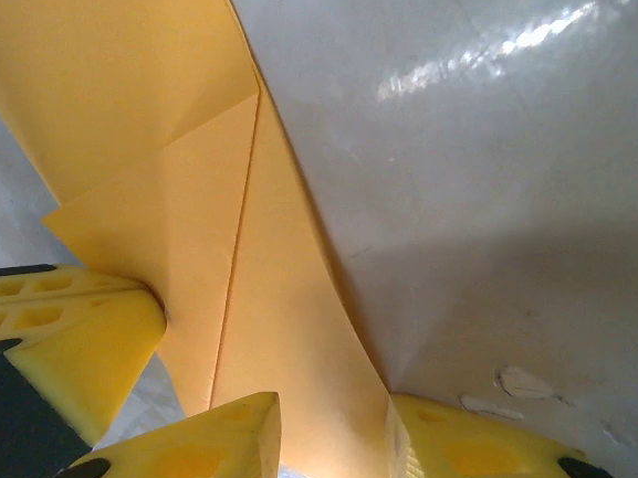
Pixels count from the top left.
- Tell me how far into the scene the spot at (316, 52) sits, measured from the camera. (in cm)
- approx. 6.4 cm
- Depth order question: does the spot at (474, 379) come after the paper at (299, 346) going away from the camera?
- no
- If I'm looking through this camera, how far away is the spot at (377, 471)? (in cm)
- approx. 10.4 cm
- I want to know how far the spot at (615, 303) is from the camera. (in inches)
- approx. 2.1 in
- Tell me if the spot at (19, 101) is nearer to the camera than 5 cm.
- no
